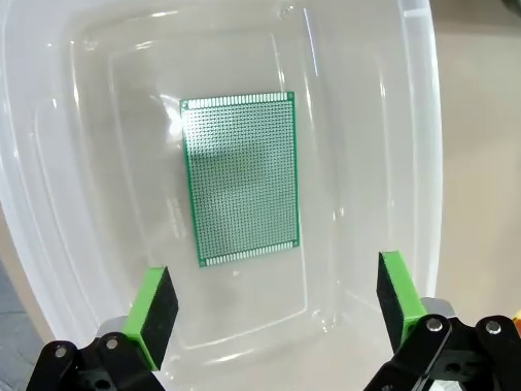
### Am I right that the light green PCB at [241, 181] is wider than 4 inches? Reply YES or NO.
NO

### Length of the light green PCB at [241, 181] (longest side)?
Around 4.8 inches long.

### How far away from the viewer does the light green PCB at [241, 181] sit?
The camera is 10.5 inches from the light green PCB at [241, 181].

